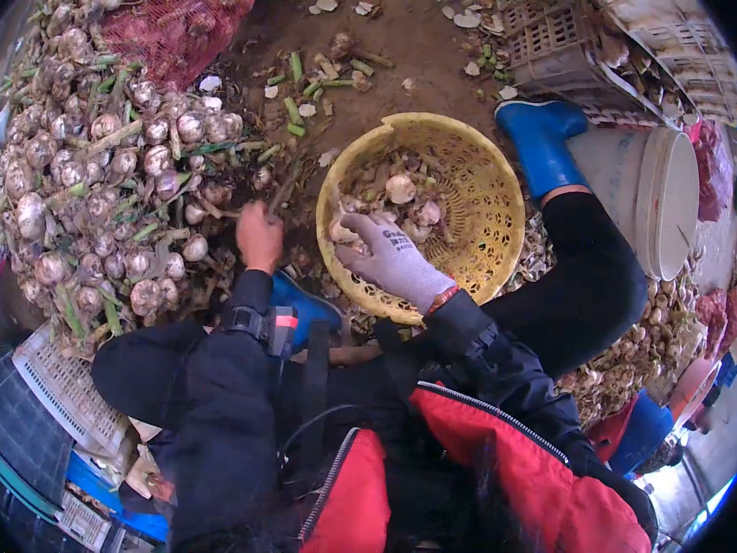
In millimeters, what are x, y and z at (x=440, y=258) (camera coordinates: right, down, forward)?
(147, -36, 560)

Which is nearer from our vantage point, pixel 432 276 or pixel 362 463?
pixel 362 463

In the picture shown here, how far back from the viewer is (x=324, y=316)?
19.92 inches

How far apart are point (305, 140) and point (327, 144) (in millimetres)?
43

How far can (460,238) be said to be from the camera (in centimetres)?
54.7

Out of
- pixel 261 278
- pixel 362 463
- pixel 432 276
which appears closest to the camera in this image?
pixel 362 463

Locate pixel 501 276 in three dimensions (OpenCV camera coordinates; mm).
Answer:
(227, 2, 447)

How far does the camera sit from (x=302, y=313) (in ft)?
1.542

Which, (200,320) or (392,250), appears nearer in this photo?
(392,250)

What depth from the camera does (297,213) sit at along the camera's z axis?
1.773 feet

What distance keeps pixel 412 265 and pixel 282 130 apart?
374mm

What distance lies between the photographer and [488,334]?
0.905 feet

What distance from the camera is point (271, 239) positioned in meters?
0.409

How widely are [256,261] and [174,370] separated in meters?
0.198

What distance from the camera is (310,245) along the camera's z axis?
1.872 ft

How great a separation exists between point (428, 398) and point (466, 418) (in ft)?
0.160

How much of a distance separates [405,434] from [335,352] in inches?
7.03

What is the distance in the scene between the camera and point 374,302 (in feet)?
1.657

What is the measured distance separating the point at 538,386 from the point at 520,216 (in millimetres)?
275

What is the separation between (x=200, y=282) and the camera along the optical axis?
50.1 cm

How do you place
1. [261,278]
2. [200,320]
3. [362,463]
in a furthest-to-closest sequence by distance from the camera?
[200,320]
[261,278]
[362,463]

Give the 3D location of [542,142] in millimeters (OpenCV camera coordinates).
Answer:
(326, -242, 408)
